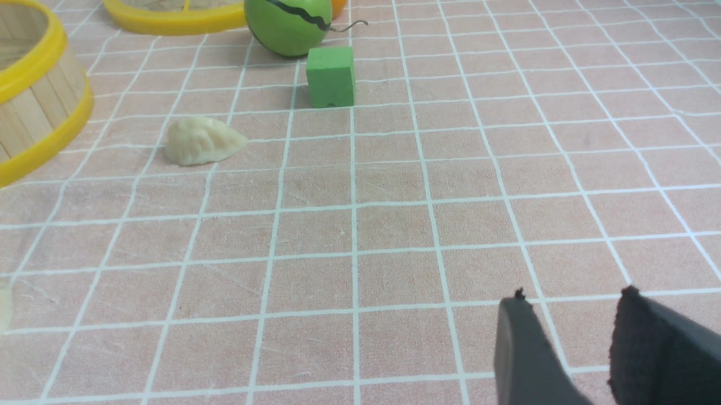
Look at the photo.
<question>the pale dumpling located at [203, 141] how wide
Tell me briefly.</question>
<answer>I'd say 1.3 inches.</answer>
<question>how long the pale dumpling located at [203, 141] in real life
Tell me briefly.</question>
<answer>That's around 2.2 inches.</answer>
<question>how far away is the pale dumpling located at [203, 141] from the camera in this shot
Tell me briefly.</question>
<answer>I'd estimate 14.1 inches.</answer>
